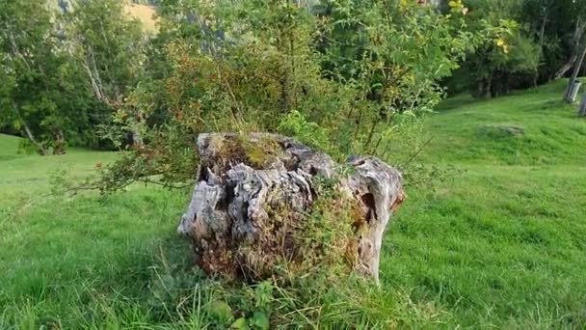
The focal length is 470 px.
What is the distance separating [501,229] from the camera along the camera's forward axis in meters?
6.52

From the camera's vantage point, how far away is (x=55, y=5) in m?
34.3

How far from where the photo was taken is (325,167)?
3.29 m

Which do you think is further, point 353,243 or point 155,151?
point 155,151

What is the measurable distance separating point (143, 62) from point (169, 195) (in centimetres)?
2728

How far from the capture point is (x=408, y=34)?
367cm

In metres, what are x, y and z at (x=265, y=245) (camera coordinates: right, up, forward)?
(-0.17, -0.51, 3.00)

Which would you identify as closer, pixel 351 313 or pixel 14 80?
pixel 351 313

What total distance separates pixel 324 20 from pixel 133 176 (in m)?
2.37

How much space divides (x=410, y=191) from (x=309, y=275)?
5.21m

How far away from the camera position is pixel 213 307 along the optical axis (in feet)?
9.20

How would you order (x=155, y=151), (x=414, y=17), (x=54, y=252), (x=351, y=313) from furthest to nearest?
(x=54, y=252)
(x=155, y=151)
(x=414, y=17)
(x=351, y=313)

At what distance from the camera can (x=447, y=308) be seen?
13.4 feet

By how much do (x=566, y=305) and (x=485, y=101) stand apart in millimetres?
25422

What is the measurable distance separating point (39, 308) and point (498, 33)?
412cm

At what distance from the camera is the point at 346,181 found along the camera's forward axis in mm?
3266

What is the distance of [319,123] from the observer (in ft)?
13.7

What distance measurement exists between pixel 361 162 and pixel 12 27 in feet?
111

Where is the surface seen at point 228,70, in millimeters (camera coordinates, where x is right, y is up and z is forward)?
(-589, 864, 4340)

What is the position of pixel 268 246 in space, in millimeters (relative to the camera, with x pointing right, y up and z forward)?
(-156, -517, 3000)

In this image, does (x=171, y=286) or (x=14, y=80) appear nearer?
(x=171, y=286)

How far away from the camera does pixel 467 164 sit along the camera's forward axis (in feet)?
42.1

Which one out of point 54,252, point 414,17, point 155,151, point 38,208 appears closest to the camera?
point 414,17
